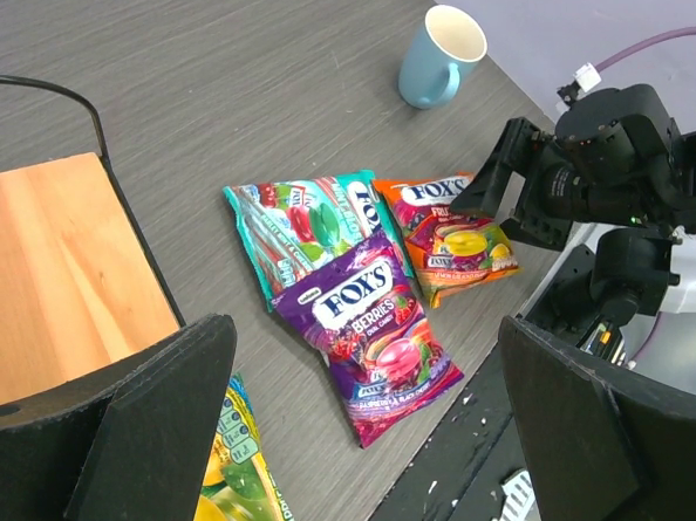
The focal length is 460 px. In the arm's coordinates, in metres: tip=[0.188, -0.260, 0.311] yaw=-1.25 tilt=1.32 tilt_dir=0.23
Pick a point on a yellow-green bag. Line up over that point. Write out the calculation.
Yellow-green bag: at (241, 500)
Spot straight below the gripper: (252, 420)
Gap right in the picture ≈ -0.023 m
Gap up in the picture ≈ -0.054 m
Picture right, in the arm's axes = (cos(yaw), sin(yaw)) = (cos(-1.25), sin(-1.25)) = (0.315, -0.949)
Picture up, in the arm's axes = (-sin(yaw), cos(yaw)) = (0.949, 0.315)
Move = gap right · picture right + gap up · picture up = -0.023 · (0.315, -0.949) + (-0.054) · (0.949, 0.315) = (-0.058, 0.005) m
Target = tip + move = (0.188, -0.260) + (-0.058, 0.005) = (0.130, -0.255) m
Distance to move = √((-0.058)² + 0.005²) = 0.058 m
Lined up before the move (within 0.02 m)? 0.058 ≥ 0.02, so no
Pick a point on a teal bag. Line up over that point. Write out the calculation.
Teal bag: at (312, 225)
Spot straight below the gripper: (252, 420)
Gap right in the picture ≈ 0.035 m
Gap up in the picture ≈ 0.181 m
Picture right, in the arm's axes = (cos(yaw), sin(yaw)) = (cos(-1.25), sin(-1.25)) = (0.315, -0.949)
Picture up, in the arm's axes = (-sin(yaw), cos(yaw)) = (0.949, 0.315)
Move = gap right · picture right + gap up · picture up = 0.035 · (0.315, -0.949) + 0.181 · (0.949, 0.315) = (0.183, 0.024) m
Target = tip + move = (0.188, -0.260) + (0.183, 0.024) = (0.371, -0.236) m
Distance to move = √(0.183² + 0.024²) = 0.185 m
Lined up before the move (within 0.02 m)? 0.185 ≥ 0.02, so no
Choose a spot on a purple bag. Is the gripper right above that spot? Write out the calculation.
Purple bag: at (369, 336)
Spot straight below the gripper: (252, 420)
Gap right in the picture ≈ 0.092 m
Gap up in the picture ≈ 0.072 m
Picture right, in the arm's axes = (cos(yaw), sin(yaw)) = (cos(-1.25), sin(-1.25)) = (0.315, -0.949)
Picture up, in the arm's axes = (-sin(yaw), cos(yaw)) = (0.949, 0.315)
Move = gap right · picture right + gap up · picture up = 0.092 · (0.315, -0.949) + 0.072 · (0.949, 0.315) = (0.097, -0.065) m
Target = tip + move = (0.188, -0.260) + (0.097, -0.065) = (0.285, -0.325) m
Distance to move = √(0.097² + (-0.065)²) = 0.117 m
Lined up (within 0.02 m)? 0.117 ≥ 0.02, so no
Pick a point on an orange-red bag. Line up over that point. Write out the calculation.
Orange-red bag: at (452, 231)
Spot straight below the gripper: (252, 420)
Gap right in the picture ≈ 0.188 m
Gap up in the picture ≈ 0.199 m
Picture right, in the arm's axes = (cos(yaw), sin(yaw)) = (cos(-1.25), sin(-1.25)) = (0.315, -0.949)
Picture up, in the arm's axes = (-sin(yaw), cos(yaw)) = (0.949, 0.315)
Move = gap right · picture right + gap up · picture up = 0.188 · (0.315, -0.949) + 0.199 · (0.949, 0.315) = (0.248, -0.116) m
Target = tip + move = (0.188, -0.260) + (0.248, -0.116) = (0.436, -0.376) m
Distance to move = √(0.248² + (-0.116)²) = 0.274 m
Lined up before the move (within 0.02 m)? 0.274 ≥ 0.02, so no
